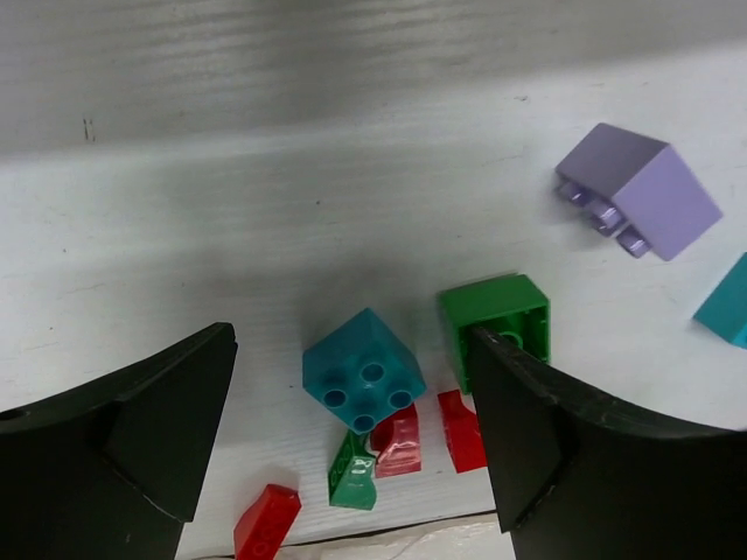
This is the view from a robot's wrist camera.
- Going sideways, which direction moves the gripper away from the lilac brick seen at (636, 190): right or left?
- left
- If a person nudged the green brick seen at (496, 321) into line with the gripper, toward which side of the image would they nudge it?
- left
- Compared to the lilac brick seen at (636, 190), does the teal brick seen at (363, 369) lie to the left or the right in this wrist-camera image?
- left
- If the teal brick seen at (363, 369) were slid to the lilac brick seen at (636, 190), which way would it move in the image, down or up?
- up
